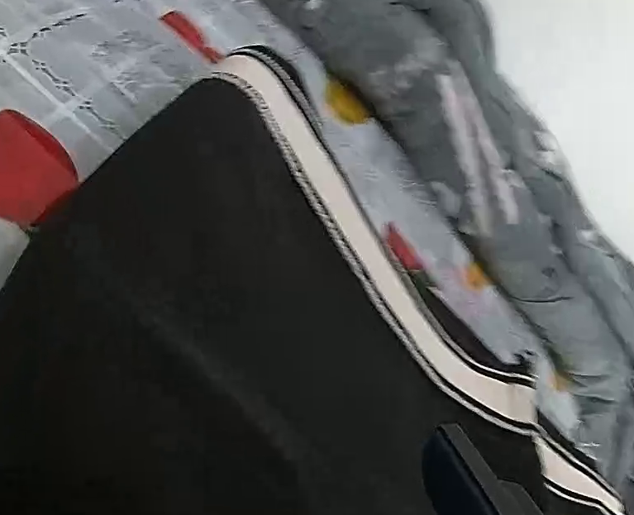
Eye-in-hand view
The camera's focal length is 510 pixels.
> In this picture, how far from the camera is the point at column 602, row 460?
Approx. 0.679m.
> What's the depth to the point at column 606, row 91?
Approx. 0.748m.
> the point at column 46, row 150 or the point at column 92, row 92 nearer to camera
The point at column 46, row 150.
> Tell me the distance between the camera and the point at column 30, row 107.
Approx. 0.154m.
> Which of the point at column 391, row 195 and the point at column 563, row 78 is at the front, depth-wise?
The point at column 391, row 195.
